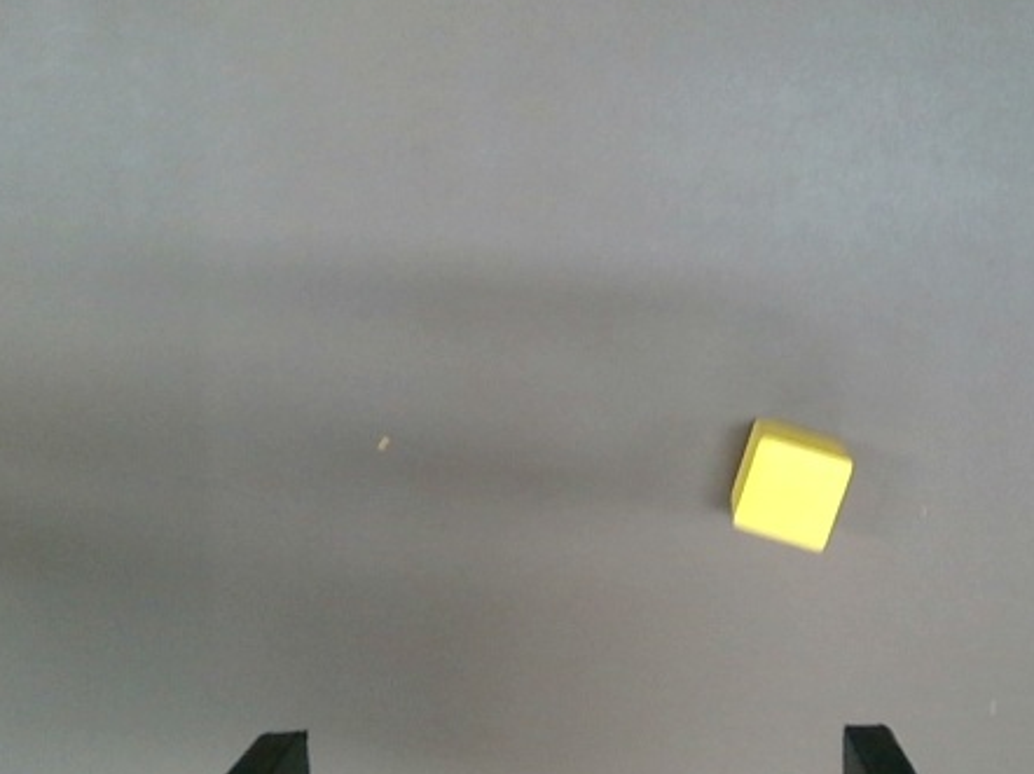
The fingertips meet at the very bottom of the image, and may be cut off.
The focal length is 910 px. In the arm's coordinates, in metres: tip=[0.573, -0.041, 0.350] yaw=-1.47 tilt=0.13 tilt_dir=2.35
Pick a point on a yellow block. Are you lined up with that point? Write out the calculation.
Yellow block: at (796, 471)
Where the gripper would land: (676, 397)
Error right in the image ≈ 0.064 m
Error up in the image ≈ -0.032 m
Image right, in the arm's axes = (cos(yaw), sin(yaw)) = (cos(-1.47), sin(-1.47)) = (0.101, -0.995)
Image up, in the arm's axes = (-sin(yaw), cos(yaw)) = (0.995, 0.101)
Move = error right × image right + error up × image up = 0.064 × (0.101, -0.995) + (-0.032) × (0.995, 0.101) = (-0.025, -0.067) m
Goal = tip + move = (0.573, -0.041) + (-0.025, -0.067) = (0.548, -0.108) m
Distance to move = √((-0.025)² + (-0.067)²) = 0.072 m
Lined up (within 0.02 m)? 0.072 ≥ 0.02, so no
